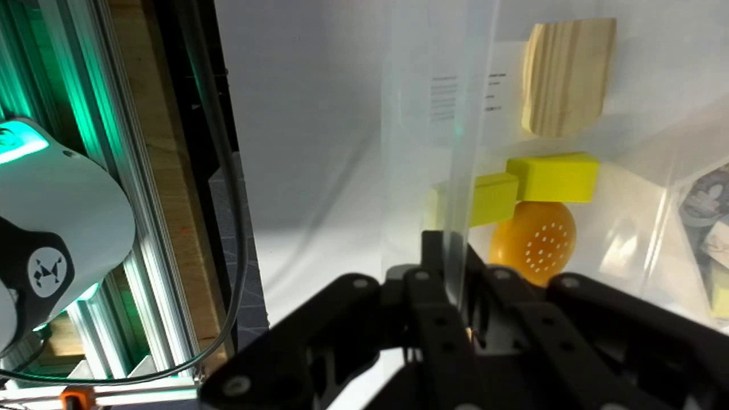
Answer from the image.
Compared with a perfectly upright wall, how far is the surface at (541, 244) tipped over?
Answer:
around 74 deg
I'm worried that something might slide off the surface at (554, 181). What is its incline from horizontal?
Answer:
around 12 deg
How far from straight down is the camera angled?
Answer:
around 24 deg
